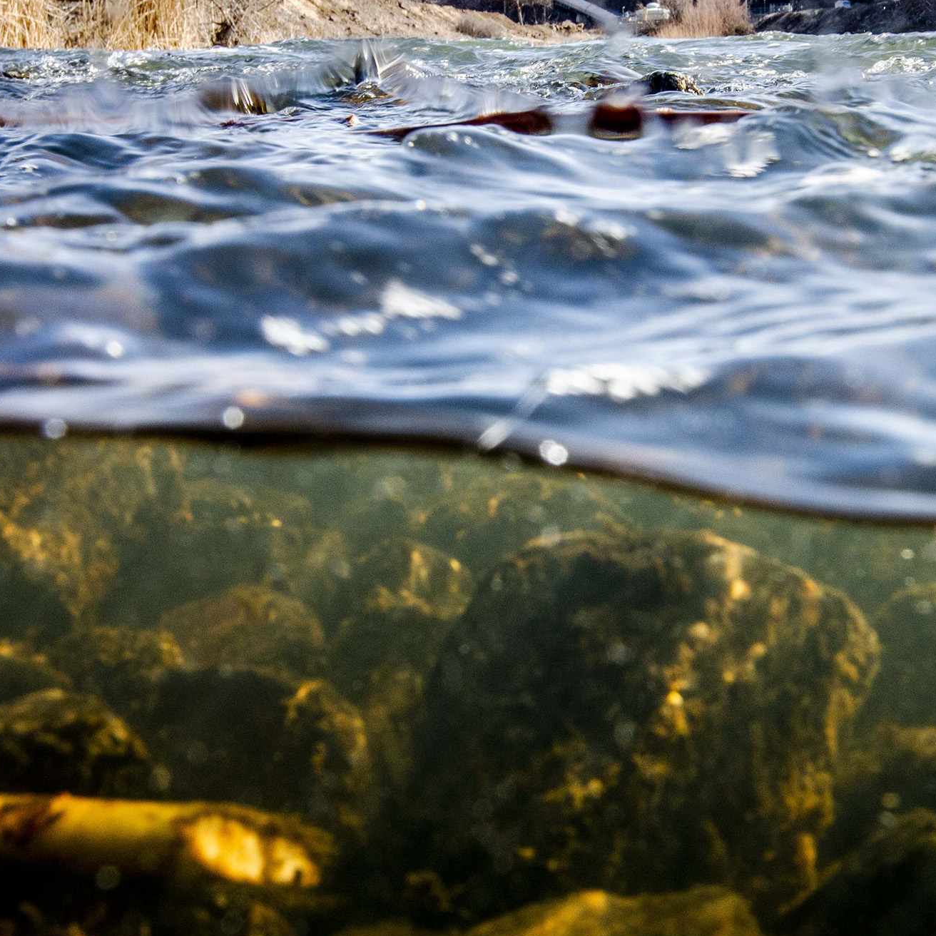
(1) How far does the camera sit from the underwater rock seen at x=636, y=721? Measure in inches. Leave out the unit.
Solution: 28.5
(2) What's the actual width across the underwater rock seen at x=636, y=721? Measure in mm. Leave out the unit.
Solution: 280
